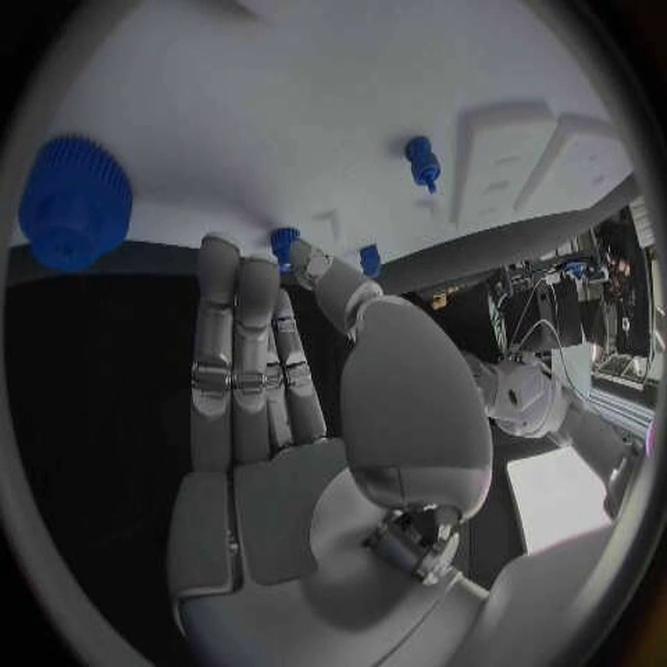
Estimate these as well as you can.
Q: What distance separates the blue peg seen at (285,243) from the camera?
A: Around 11.7 cm
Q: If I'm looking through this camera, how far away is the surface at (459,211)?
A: Around 11.7 cm
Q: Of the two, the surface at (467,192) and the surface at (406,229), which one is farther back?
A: The surface at (406,229)
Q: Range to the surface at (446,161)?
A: Around 7.4 cm
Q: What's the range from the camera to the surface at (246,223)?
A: Around 10.1 cm
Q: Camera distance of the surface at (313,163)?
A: Around 7.2 cm
